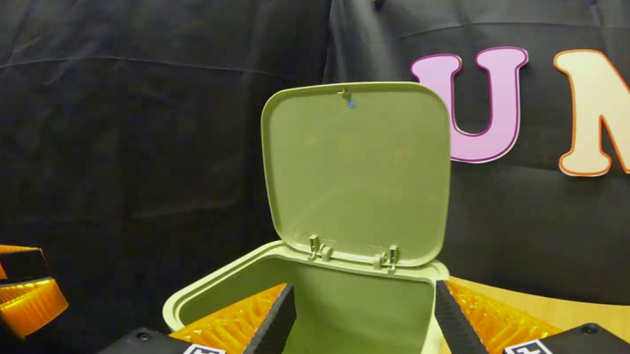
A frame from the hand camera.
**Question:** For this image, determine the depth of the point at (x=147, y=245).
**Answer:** Roughly 71.9 centimeters.

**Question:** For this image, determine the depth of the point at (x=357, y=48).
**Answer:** Roughly 88.1 centimeters.

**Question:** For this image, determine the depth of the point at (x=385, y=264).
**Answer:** Roughly 25.6 centimeters.

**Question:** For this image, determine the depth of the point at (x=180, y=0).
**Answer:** Roughly 66.1 centimeters.

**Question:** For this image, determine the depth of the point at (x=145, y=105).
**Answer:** Roughly 69.0 centimeters.

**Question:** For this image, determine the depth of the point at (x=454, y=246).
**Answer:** Roughly 64.0 centimeters.

